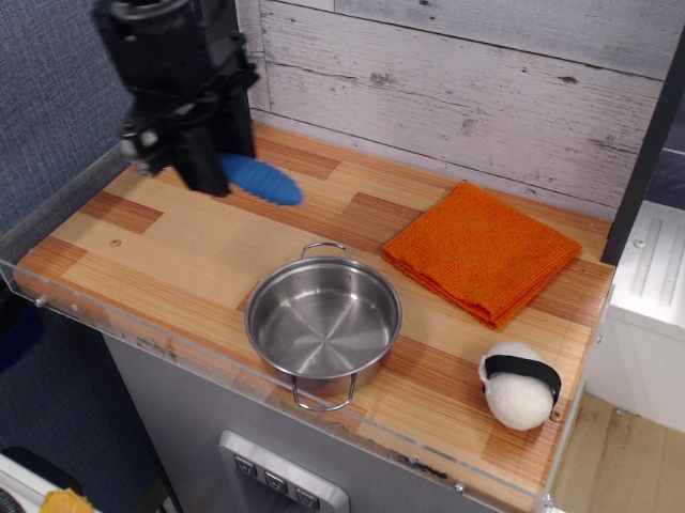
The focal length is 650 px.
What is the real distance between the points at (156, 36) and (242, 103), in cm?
6.7
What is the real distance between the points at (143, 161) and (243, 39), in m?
0.096
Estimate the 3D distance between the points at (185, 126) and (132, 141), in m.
0.030
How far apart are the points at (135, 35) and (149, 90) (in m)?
0.033
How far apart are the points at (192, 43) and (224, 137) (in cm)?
6.7
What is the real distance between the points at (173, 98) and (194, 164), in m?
0.036
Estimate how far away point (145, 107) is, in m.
0.336
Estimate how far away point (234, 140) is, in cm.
38.3
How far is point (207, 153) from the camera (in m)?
0.353
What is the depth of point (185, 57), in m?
0.329
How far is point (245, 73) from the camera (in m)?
0.379
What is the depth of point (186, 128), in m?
0.341
